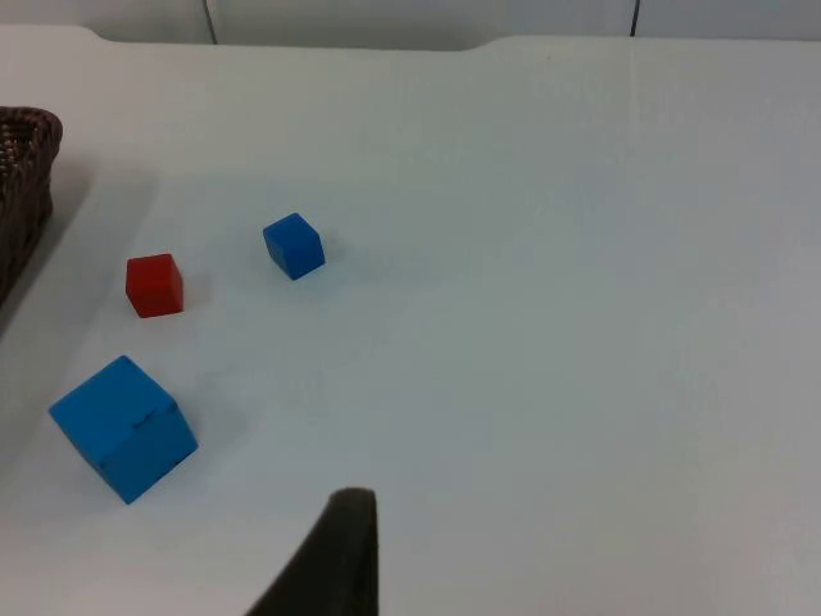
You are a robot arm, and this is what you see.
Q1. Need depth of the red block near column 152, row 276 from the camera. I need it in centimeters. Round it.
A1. 51 centimeters.

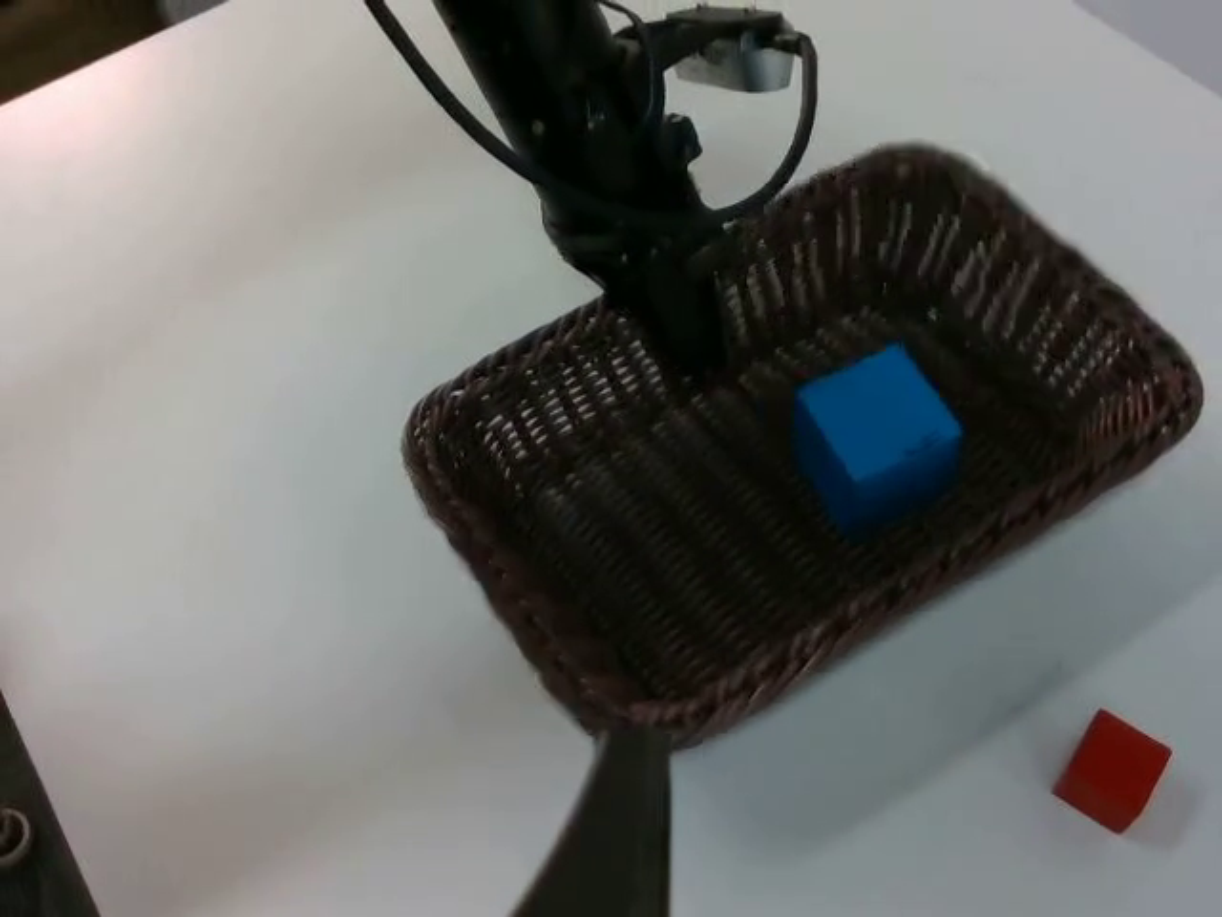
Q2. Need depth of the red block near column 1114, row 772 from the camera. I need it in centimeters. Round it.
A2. 43 centimeters.

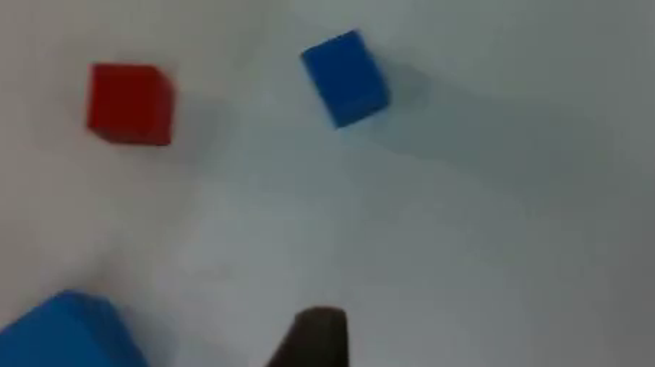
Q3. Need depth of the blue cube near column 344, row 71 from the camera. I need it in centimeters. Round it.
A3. 38 centimeters.

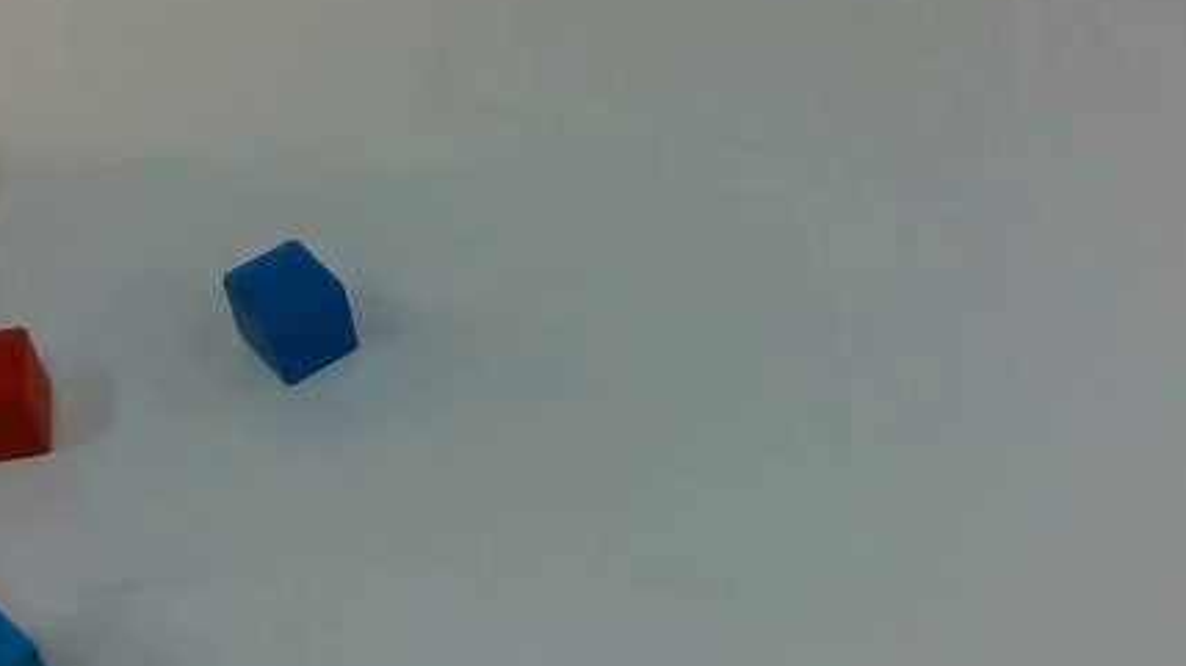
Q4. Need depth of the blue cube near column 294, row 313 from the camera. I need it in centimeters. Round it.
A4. 53 centimeters.

